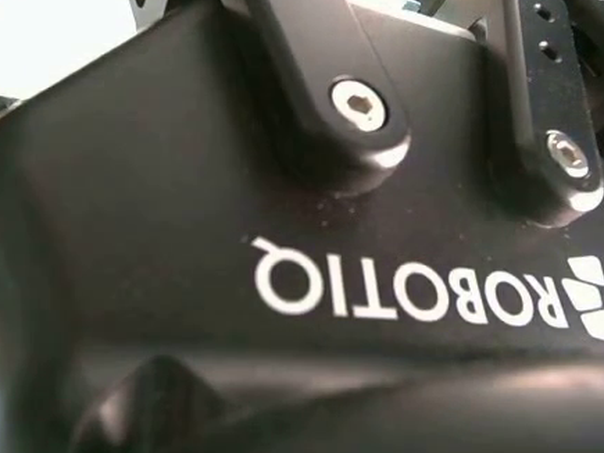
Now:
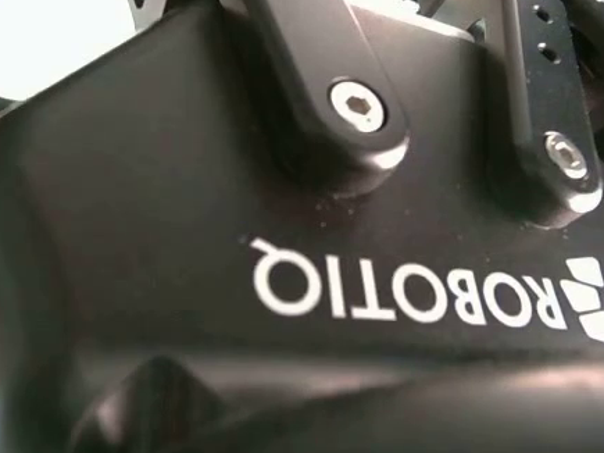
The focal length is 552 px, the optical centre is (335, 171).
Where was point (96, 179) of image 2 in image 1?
on the gripper
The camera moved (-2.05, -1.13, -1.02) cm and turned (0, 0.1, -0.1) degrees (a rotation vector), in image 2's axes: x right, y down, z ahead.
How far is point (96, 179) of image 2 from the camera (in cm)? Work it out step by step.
In image 1: it moves with the camera, so can't triangulate
Depth by eye ≈ 5.5 cm
